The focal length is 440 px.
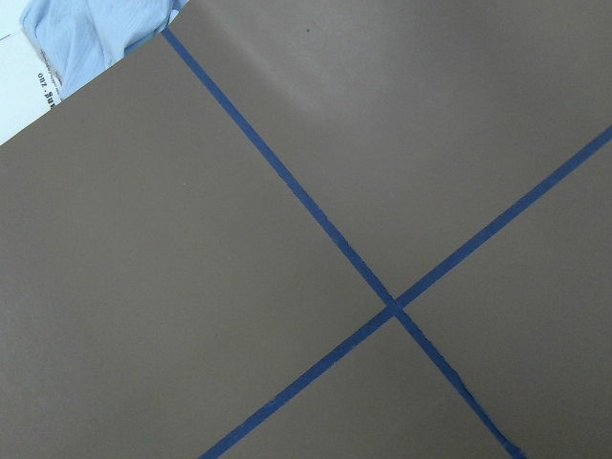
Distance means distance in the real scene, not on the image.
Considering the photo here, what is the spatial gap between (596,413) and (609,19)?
377 millimetres

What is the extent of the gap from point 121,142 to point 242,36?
174 mm

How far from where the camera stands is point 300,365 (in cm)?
39.4

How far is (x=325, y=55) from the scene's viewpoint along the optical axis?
0.470 m

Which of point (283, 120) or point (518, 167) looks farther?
point (283, 120)

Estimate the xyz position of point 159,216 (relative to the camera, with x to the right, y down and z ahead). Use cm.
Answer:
(-14.8, -1.6, 44.6)

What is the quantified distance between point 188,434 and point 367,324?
184mm

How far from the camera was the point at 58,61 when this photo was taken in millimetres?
599

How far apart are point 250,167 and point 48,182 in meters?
0.218

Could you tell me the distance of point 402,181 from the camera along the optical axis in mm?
426

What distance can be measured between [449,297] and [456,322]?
0.022m

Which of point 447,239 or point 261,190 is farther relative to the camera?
point 261,190

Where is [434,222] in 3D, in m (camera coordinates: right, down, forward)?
(0.119, -0.009, 0.412)

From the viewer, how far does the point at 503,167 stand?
0.418 metres

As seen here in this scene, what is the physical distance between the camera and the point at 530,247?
0.397m

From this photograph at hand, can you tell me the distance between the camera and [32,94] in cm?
61.9

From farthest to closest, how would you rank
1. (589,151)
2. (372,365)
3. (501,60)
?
(501,60) → (589,151) → (372,365)

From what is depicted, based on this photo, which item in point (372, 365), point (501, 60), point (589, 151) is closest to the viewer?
point (372, 365)

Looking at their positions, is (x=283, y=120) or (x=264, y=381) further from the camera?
(x=283, y=120)

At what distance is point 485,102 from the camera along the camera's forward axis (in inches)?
17.17

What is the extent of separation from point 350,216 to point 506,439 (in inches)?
8.99

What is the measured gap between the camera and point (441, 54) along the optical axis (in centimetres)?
45.5

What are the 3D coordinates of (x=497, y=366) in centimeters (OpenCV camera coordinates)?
(16.2, 11.4, 37.6)
